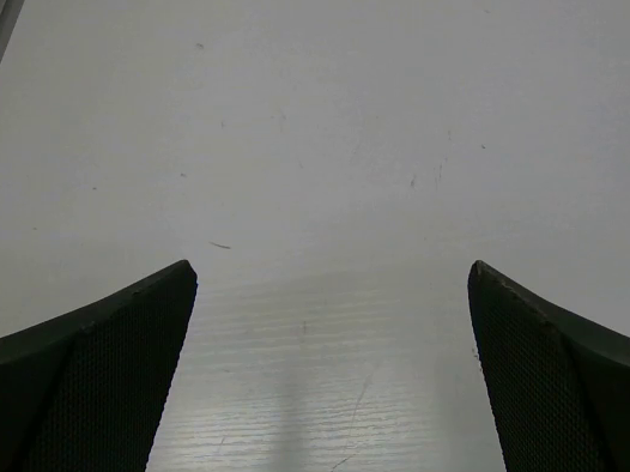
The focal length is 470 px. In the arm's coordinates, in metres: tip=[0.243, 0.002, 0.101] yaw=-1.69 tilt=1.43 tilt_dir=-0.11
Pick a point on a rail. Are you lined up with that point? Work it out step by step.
Rail: at (0, 31)
Spot straight below the gripper: (345, 345)
Gap right in the image ≈ -0.264 m
Gap up in the image ≈ 0.237 m
Image right, in the arm's axes = (cos(yaw), sin(yaw)) = (cos(-1.69), sin(-1.69)) = (-0.119, -0.993)
Image up, in the arm's axes = (-sin(yaw), cos(yaw)) = (0.993, -0.119)
Move = gap right · image right + gap up · image up = -0.264 · (-0.119, -0.993) + 0.237 · (0.993, -0.119) = (0.267, 0.234) m
Target = tip + move = (0.243, 0.002) + (0.267, 0.234) = (0.510, 0.236) m
Length of the move = √(0.267² + 0.234²) = 0.355 m
Lined up (within 0.02 m)? 0.355 ≥ 0.02, so no
